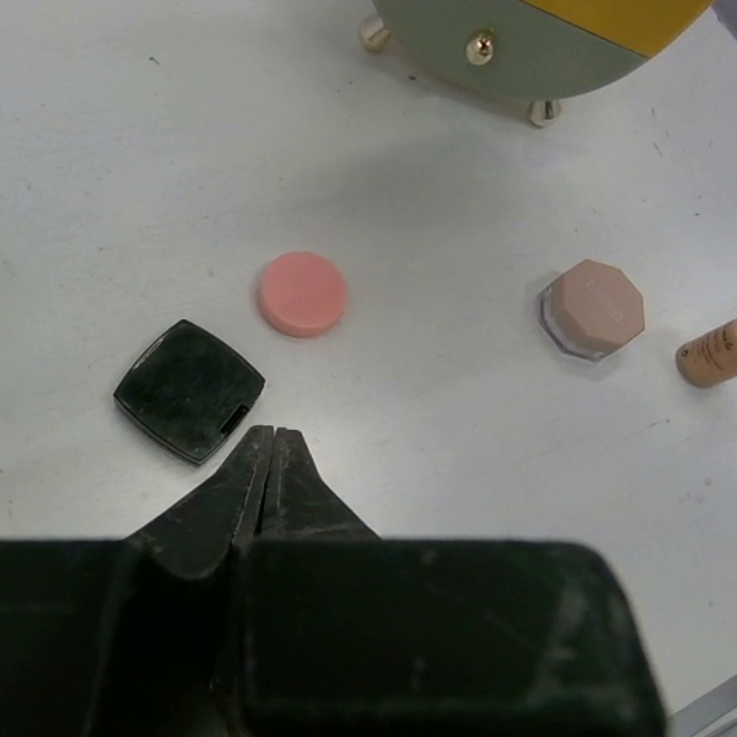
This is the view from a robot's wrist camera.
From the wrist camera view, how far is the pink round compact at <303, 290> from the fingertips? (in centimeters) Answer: 24.1 cm
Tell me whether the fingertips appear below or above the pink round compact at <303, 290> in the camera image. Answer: below
